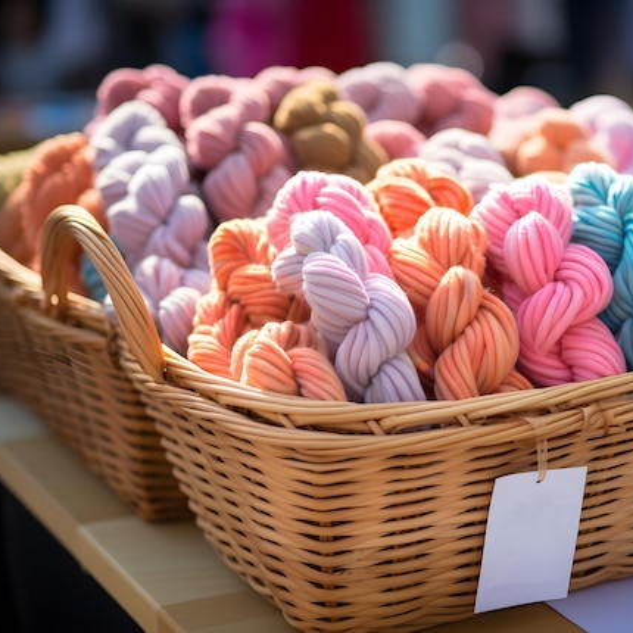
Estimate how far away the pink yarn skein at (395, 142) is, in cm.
107.3
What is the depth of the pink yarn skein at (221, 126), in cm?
100.5
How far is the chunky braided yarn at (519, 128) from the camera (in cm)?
120.1
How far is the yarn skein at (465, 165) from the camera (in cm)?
98.7
